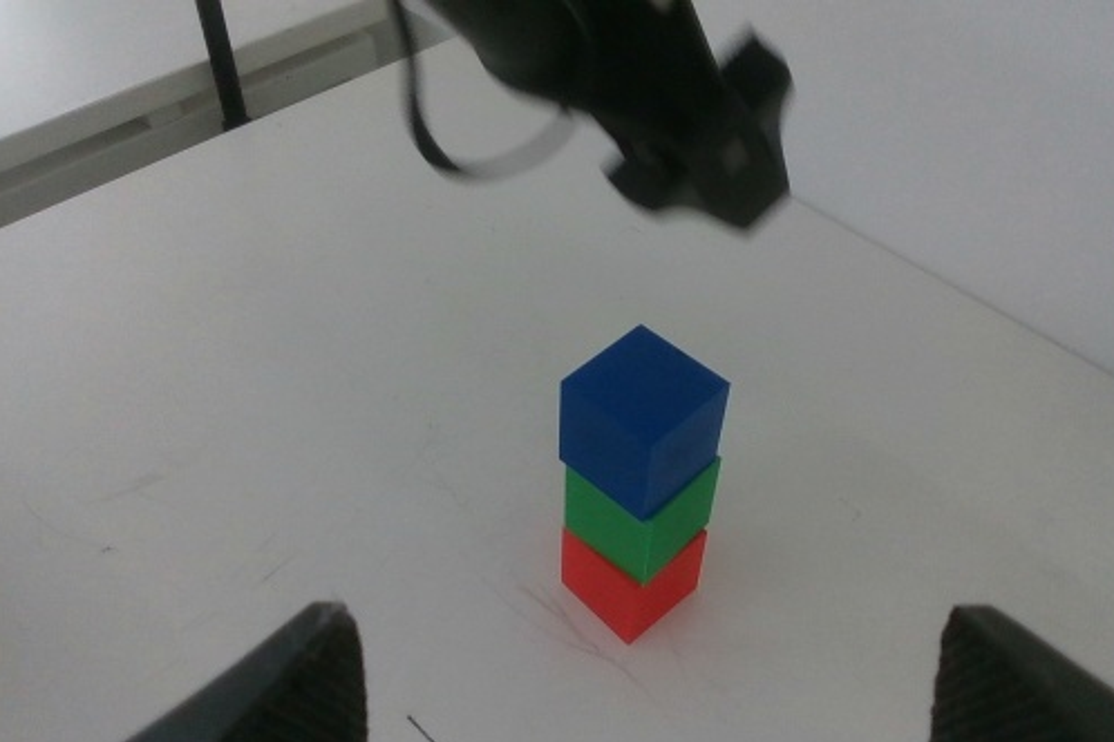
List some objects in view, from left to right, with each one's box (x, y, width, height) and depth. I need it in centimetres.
1. blue cube: [559, 326, 170, 195]; 39.7 cm
2. red cube: [561, 530, 146, 114]; 48.3 cm
3. green cube: [564, 458, 156, 125]; 44.4 cm

